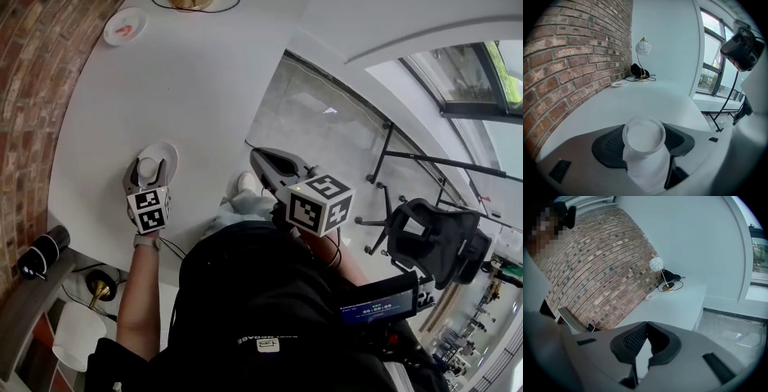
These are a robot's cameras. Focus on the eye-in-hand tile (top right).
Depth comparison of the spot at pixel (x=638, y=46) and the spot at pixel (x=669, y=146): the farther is the spot at pixel (x=638, y=46).
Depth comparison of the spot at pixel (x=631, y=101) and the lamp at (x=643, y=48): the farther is the lamp at (x=643, y=48).
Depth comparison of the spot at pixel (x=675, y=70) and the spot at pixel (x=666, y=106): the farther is the spot at pixel (x=675, y=70).
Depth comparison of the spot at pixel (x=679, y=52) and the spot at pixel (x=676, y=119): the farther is the spot at pixel (x=679, y=52).
